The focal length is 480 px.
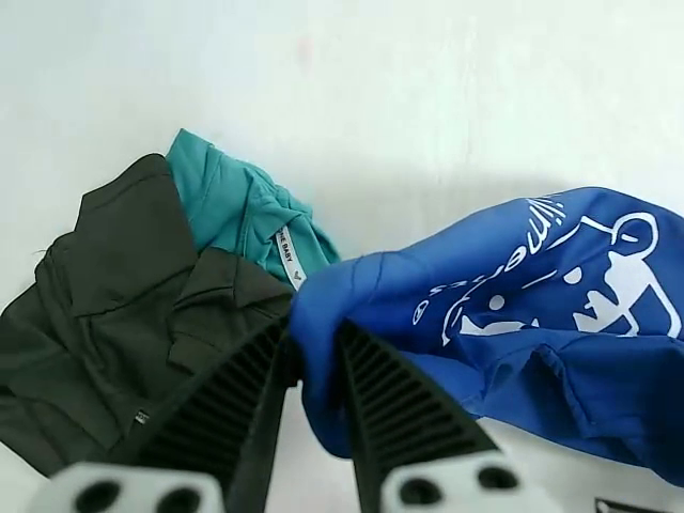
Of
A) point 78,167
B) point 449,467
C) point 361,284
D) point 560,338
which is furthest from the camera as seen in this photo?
point 78,167

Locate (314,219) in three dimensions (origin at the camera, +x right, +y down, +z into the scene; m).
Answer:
(-0.011, -0.019, 0.305)

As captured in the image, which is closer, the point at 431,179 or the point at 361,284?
the point at 361,284

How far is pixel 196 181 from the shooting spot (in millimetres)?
308

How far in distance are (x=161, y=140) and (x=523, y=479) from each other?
314 mm

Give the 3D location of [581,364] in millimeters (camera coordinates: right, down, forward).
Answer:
(113, 52, 220)

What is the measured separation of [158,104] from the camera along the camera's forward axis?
335 mm

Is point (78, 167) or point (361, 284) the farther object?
point (78, 167)

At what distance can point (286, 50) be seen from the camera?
321 mm

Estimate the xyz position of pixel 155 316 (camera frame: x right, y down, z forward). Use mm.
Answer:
(-101, 38, 279)

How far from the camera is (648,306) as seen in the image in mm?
234

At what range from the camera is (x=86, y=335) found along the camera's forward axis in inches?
10.84

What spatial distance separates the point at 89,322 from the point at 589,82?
31.9 centimetres

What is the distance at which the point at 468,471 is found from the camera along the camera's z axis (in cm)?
7.4

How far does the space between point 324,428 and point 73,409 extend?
0.184m

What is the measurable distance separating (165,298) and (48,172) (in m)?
0.146

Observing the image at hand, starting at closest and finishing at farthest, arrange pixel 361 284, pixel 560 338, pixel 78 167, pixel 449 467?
pixel 449 467
pixel 361 284
pixel 560 338
pixel 78 167

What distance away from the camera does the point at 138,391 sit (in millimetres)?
262

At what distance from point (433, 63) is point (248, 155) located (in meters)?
0.130

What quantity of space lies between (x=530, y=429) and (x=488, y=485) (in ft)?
0.597

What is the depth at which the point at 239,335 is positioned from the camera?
0.914 feet

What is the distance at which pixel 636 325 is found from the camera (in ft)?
0.769

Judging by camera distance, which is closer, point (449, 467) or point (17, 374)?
point (449, 467)
